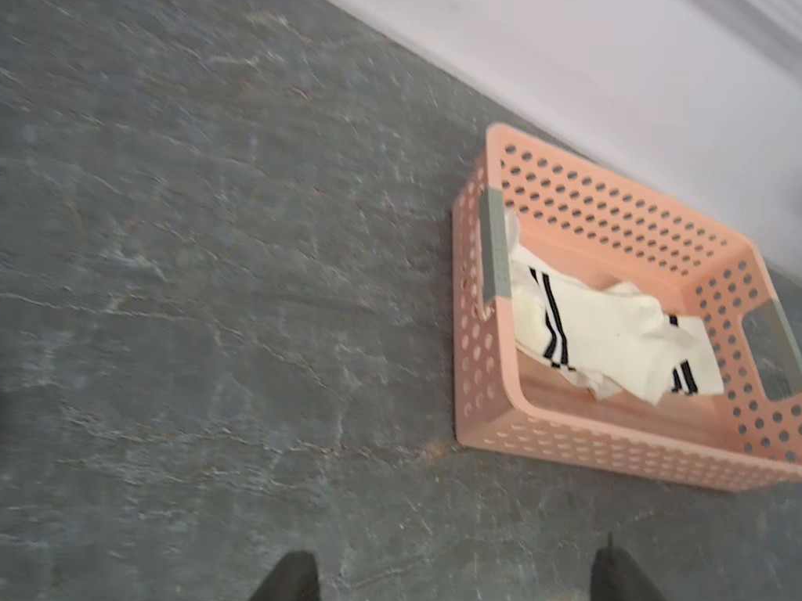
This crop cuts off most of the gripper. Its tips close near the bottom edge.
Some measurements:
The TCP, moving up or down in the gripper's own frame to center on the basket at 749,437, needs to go 22.3 cm down.
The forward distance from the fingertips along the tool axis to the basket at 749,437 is 28.0 cm.
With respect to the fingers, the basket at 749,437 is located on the right.
